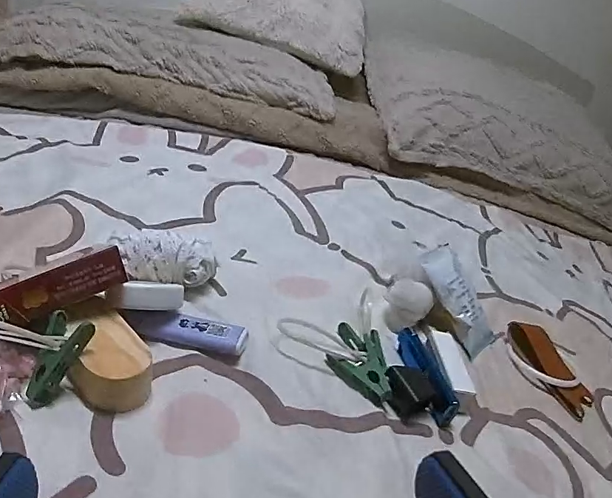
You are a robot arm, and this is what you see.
[request] Do you see a bunny-print sheet anywhere?
[reply] yes
